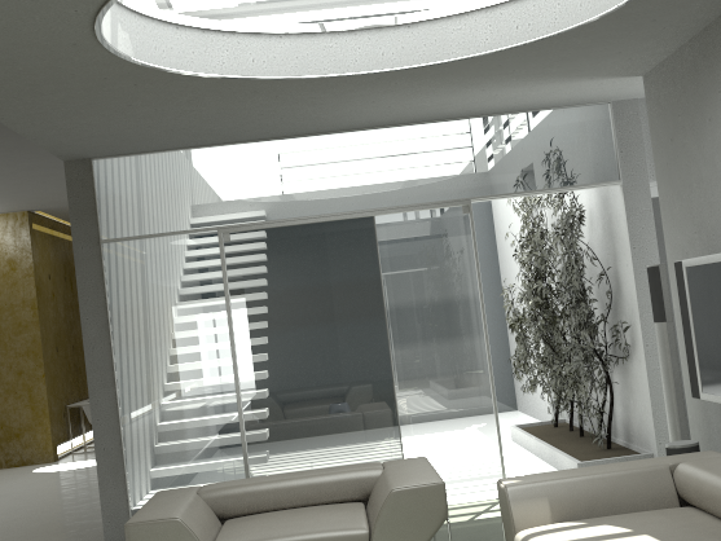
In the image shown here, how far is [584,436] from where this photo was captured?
9.90 meters

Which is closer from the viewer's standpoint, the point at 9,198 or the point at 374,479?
the point at 374,479

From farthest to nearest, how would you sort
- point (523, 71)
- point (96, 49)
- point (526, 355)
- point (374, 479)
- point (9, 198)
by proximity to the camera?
point (9, 198), point (526, 355), point (523, 71), point (374, 479), point (96, 49)

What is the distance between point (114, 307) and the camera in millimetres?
8028

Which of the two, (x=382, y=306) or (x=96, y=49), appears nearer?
(x=96, y=49)

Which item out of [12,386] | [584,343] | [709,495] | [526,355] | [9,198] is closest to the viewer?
[709,495]

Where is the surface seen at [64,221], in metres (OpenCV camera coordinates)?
(-4.42, -0.73, 17.27)

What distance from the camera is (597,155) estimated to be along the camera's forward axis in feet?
26.8

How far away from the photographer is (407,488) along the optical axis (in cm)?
529

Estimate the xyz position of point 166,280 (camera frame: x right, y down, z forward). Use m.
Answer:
(-1.35, 0.07, 8.05)

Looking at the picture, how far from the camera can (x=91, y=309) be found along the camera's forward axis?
8.02 m

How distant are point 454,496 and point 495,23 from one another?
11.3 ft

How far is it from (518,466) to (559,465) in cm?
62

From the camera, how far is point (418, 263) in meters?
8.06

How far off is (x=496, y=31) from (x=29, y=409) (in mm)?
10710

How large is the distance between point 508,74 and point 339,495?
8.74 feet

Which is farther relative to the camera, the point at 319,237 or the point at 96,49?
the point at 319,237

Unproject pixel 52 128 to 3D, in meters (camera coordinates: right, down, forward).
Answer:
(-1.83, -0.84, 6.86)

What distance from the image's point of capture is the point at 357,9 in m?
6.02

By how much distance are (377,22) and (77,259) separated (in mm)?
2998

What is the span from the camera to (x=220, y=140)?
7.95 m

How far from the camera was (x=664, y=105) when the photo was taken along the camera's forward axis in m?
6.98

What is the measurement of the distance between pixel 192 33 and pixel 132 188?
7.96 feet
